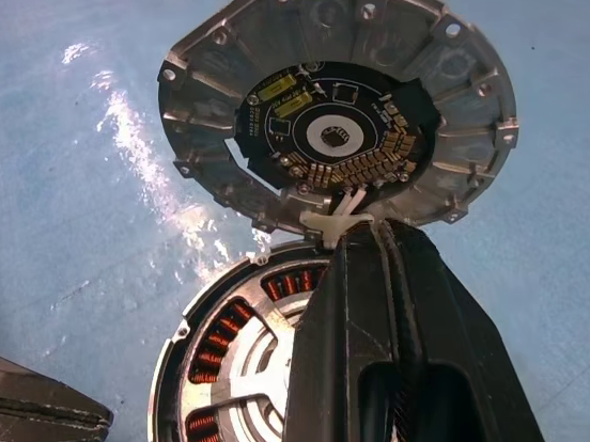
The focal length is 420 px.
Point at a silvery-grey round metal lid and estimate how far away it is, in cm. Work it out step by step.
Location: (263, 89)
Edges: (161, 110), (511, 88)
Size in pixels = sqrt((511 - 161)**2 + (110 - 88)**2) = 351 px
Real size ~ 8.6 cm
Depth = focal length * real size / size in pixels = 420 * 8.6 / 351 = 10.3 cm
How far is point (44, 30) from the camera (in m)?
0.338
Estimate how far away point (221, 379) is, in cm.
12.9
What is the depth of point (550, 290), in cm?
17.9
